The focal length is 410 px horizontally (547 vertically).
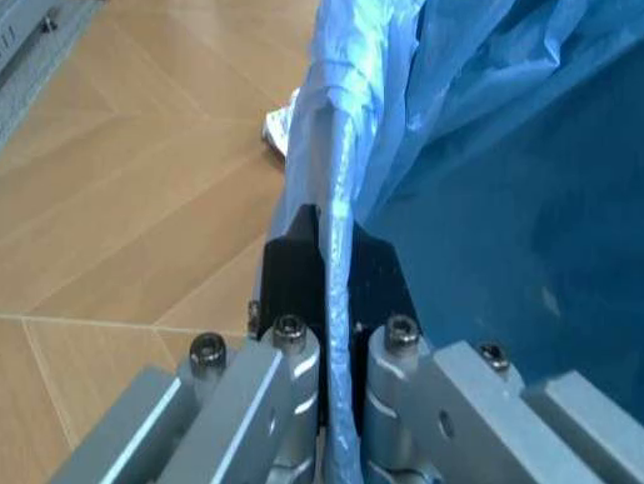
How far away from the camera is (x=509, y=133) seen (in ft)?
0.68

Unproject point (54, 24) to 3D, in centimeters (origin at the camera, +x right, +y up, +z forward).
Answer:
(-72.1, 44.0, 101.6)

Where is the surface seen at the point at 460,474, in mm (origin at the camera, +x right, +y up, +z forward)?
(25, -32, 78)

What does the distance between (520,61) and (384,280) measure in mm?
113

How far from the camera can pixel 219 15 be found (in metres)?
1.10

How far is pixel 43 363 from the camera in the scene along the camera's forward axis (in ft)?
1.75

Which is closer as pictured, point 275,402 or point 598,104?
point 275,402

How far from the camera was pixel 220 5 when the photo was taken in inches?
44.66

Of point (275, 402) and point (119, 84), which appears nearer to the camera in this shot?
point (275, 402)

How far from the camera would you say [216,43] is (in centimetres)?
101.7

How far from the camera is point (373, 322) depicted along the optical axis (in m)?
0.10

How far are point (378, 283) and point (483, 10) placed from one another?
94mm

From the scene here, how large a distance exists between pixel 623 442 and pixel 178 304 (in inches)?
23.40

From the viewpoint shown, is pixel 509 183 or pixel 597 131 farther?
pixel 509 183

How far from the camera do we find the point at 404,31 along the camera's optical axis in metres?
0.13

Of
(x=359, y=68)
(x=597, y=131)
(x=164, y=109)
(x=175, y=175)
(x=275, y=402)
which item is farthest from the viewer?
(x=164, y=109)

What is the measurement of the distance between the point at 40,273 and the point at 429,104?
0.67m

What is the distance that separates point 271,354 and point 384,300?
33mm

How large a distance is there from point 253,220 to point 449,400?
2.110 ft

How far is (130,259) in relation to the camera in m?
0.64

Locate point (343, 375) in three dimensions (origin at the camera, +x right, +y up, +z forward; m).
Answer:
(0.005, -0.024, 0.097)

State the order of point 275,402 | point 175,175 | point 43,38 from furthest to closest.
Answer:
1. point 43,38
2. point 175,175
3. point 275,402

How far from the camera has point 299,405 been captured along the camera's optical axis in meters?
0.09
